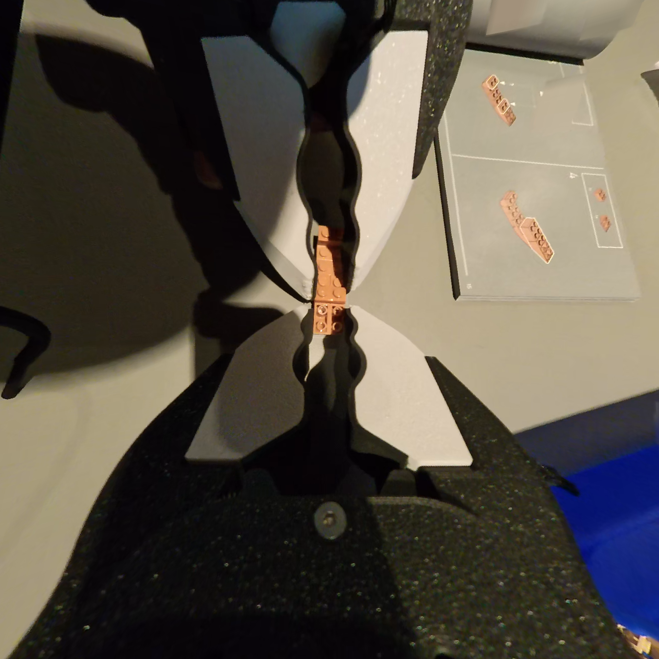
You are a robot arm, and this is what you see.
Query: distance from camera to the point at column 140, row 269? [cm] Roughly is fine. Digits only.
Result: 14
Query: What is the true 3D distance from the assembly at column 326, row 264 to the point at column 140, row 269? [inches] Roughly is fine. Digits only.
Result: 4
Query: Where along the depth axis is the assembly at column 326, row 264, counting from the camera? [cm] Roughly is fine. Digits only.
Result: 14
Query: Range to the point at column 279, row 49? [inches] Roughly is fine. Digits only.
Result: 4
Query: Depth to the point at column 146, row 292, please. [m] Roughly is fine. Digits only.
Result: 0.14
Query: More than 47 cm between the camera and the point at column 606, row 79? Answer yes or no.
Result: No.
